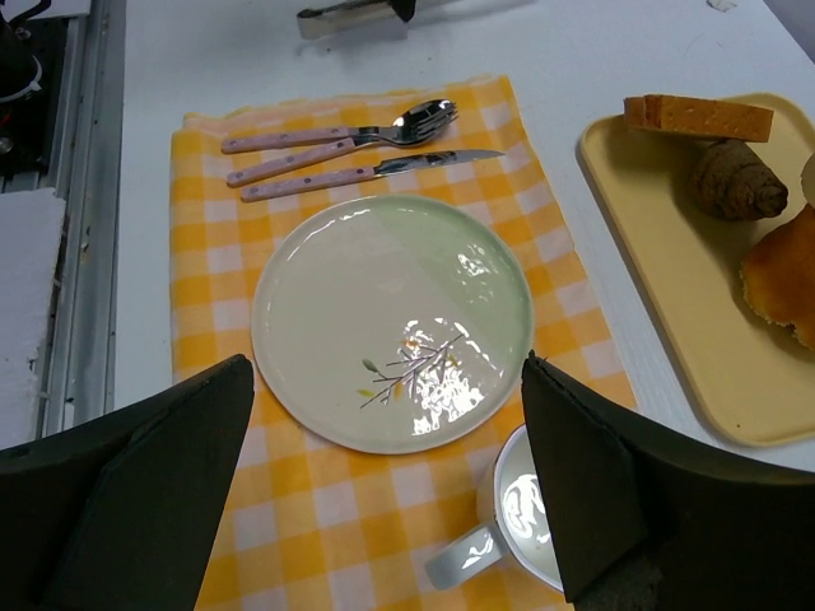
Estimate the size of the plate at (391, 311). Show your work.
Actual size ≈ 20.9 cm
Edges: (255, 351), (530, 296)
Size in the image = √((530 − 255)² + (351 − 296)²) = 280 px
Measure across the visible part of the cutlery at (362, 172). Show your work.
Actual size ≈ 22.2 cm
Edges: (240, 195), (486, 150)
Size in the image = √((486 − 240)² + (195 − 150)²) = 250 px
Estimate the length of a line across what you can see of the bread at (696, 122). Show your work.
Actual size ≈ 2.8 cm
Edges: (695, 137), (699, 99)
Size in the image = √((699 − 695)² + (137 − 99)²) = 38 px
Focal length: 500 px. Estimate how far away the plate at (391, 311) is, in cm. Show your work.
Distance from the camera = focal length × actual size ÷ size in the image = 500 × 20.9 ÷ 280 = 37.3 cm
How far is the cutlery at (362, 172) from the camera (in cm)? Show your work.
Distance from the camera = focal length × actual size ÷ size in the image = 500 × 22.2 ÷ 250 = 44.4 cm
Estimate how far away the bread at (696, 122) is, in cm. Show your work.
Distance from the camera = focal length × actual size ÷ size in the image = 500 × 2.8 ÷ 38 = 36.8 cm
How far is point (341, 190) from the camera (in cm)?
43.4
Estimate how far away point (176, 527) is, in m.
0.101
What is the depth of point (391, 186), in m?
0.437
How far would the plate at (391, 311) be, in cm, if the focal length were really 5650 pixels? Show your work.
Distance from the camera = focal length × actual size ÷ size in the image = 5650 × 20.9 ÷ 280 = 421.7 cm
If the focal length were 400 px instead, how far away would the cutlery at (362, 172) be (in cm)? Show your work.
Distance from the camera = focal length × actual size ÷ size in the image = 400 × 22.2 ÷ 250 = 35.5 cm
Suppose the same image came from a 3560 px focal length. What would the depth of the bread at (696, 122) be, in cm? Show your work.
Distance from the camera = focal length × actual size ÷ size in the image = 3560 × 2.8 ÷ 38 = 262.3 cm
